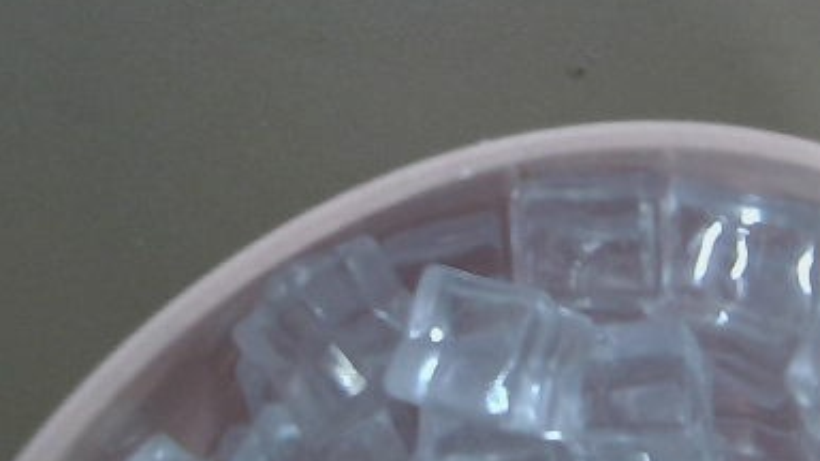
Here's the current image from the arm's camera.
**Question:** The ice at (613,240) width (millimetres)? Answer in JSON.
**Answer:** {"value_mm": 28}

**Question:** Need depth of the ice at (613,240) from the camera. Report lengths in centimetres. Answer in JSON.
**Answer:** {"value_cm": 18.9}

